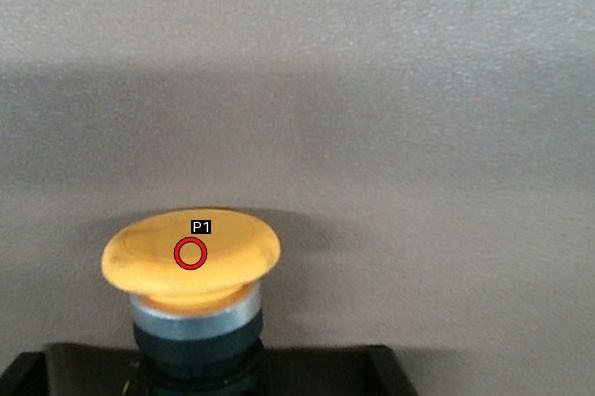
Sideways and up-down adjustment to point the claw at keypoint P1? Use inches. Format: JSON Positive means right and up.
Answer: {"right_in": 0.0, "up_in": 1.8}
